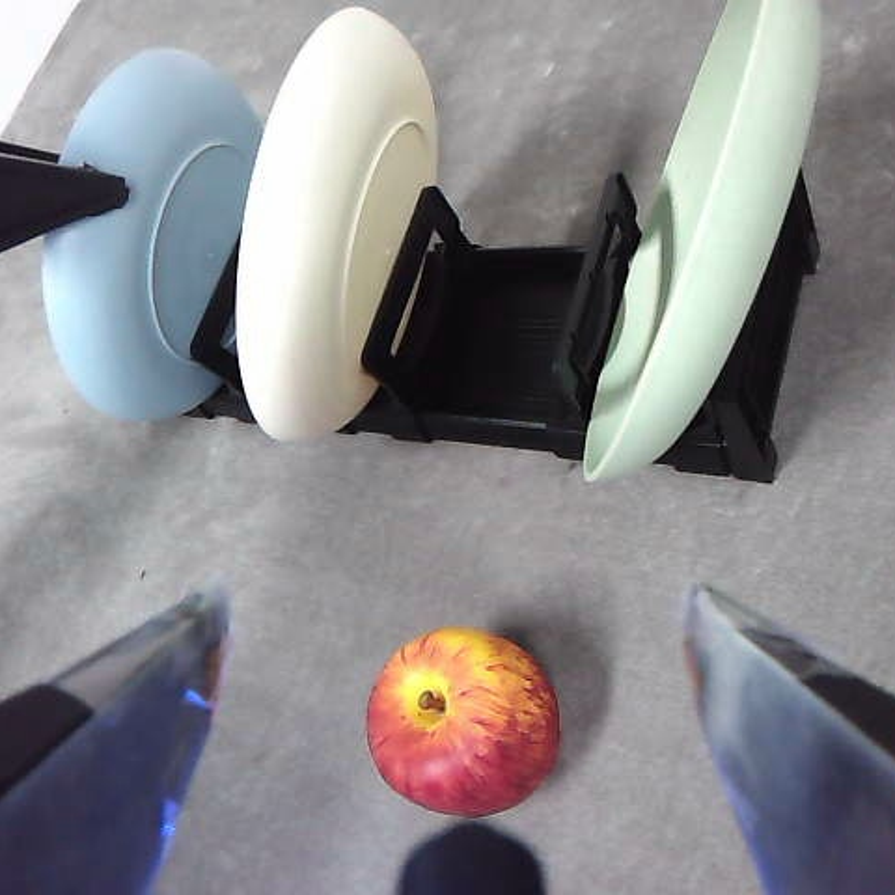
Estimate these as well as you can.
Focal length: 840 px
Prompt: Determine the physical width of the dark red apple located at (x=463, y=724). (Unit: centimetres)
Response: approximately 7.7 centimetres

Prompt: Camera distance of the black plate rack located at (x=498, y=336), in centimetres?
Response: approximately 45.9 centimetres

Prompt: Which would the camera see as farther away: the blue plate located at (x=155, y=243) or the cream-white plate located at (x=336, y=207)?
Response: the blue plate

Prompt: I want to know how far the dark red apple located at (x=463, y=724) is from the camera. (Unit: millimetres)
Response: approximately 312 millimetres

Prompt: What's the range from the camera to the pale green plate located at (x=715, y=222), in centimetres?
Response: approximately 22.6 centimetres

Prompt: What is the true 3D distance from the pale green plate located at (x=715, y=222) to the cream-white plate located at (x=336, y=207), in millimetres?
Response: approximately 154 millimetres

